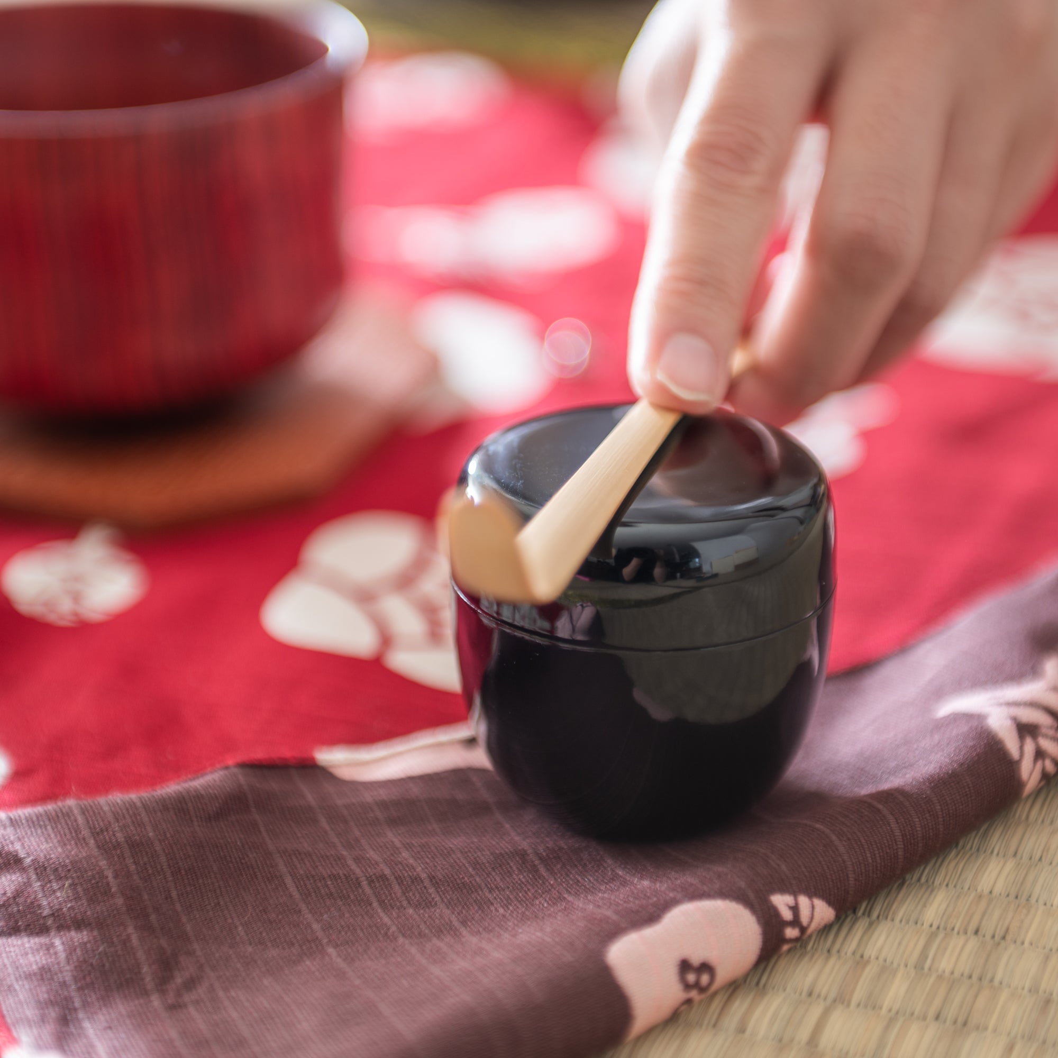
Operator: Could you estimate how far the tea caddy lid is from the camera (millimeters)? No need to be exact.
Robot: 314 millimeters
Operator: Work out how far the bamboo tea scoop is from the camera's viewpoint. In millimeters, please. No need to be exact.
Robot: 298 millimeters
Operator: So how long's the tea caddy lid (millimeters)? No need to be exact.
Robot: 67 millimeters
